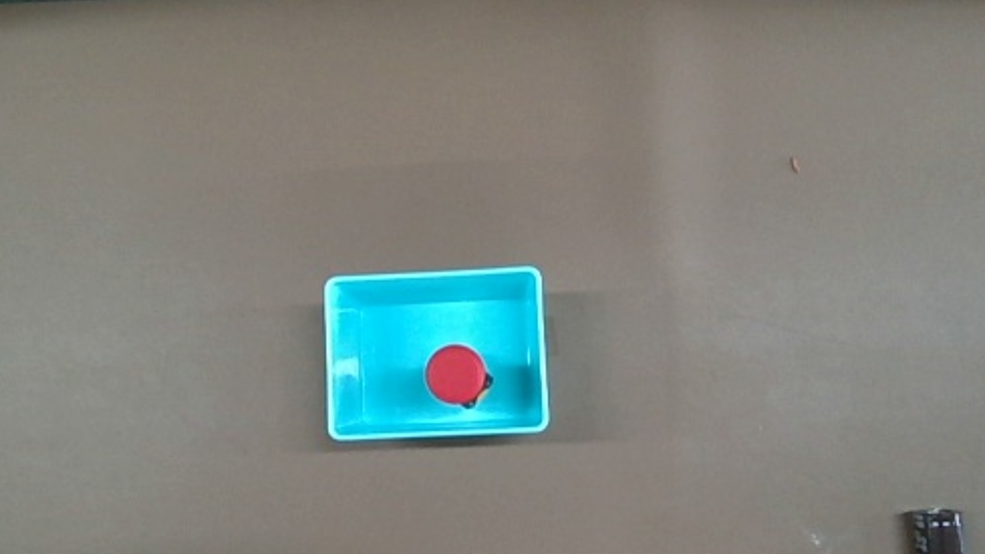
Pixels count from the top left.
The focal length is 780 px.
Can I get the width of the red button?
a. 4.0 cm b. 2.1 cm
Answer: a
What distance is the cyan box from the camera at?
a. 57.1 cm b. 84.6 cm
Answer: a
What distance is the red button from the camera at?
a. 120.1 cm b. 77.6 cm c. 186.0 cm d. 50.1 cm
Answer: d
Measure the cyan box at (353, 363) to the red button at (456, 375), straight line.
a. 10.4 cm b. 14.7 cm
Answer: a
